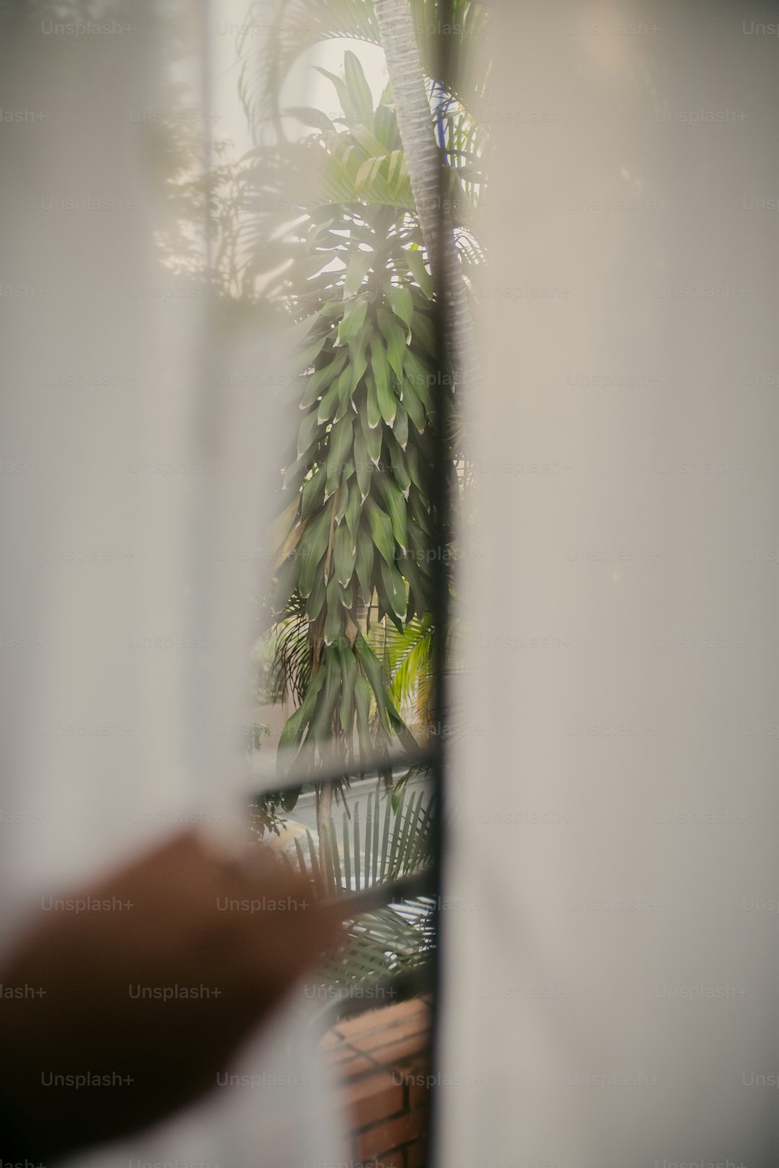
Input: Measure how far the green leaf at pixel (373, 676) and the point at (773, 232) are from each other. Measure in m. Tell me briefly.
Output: About 1.67 metres apart.
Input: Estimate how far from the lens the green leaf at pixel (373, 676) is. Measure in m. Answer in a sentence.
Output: It's about 2.69 metres away.
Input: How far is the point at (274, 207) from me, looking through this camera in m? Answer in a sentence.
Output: Its depth is about 2.56 metres.
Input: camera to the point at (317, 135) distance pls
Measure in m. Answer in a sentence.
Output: The point at (317, 135) sits about 2.59 metres away.
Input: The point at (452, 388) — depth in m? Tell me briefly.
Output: Roughly 2.76 metres from the viewpoint.
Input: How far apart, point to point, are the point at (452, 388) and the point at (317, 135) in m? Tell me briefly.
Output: Roughly 0.74 metres.
